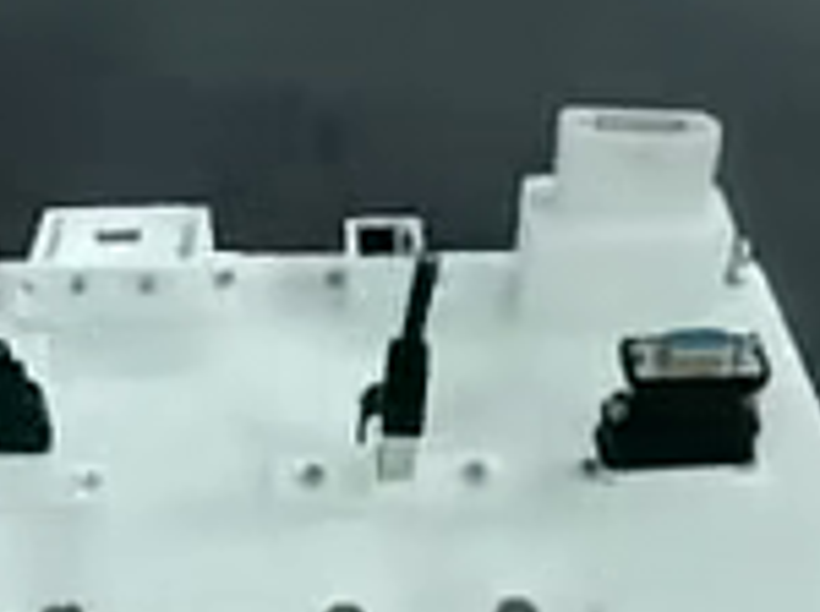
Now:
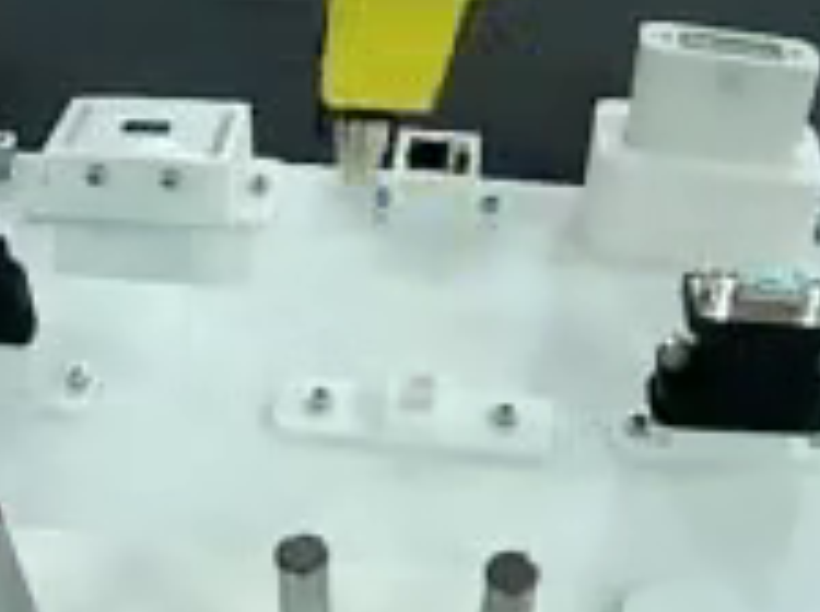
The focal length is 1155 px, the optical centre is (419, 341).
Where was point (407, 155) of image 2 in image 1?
[356, 242]
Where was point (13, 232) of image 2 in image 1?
[24, 351]
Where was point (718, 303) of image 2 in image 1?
[653, 363]
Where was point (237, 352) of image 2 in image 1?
[229, 436]
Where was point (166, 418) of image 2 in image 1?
[178, 505]
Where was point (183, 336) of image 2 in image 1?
[177, 425]
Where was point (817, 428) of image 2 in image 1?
[745, 459]
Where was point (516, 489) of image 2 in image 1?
[492, 534]
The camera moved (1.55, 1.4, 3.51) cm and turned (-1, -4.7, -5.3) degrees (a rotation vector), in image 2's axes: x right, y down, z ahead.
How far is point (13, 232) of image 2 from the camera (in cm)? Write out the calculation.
In image 1: (24, 351)
Lens distortion: too large to triangulate
Estimated depth ≈ 29.4 cm
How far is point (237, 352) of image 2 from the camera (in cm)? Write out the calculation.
In image 1: (229, 436)
Lens distortion: small
With the camera's turn undone = (229, 436) rotated by (1, 4.7, 5.3) degrees = (318, 401)
Disparity in x = 318 − 237 = 81 px
Pixels from centre = 318 − 419 = -101 px
Depth = (focal length × move right − pixels from centre × move ahead) ÷ disparity = (1155 × 1.55 − (-101) × 3.51) ÷ 81 = (1790.25 − (-354.51)) ÷ 81 = 2144.76 ÷ 81 = 26.5 cm
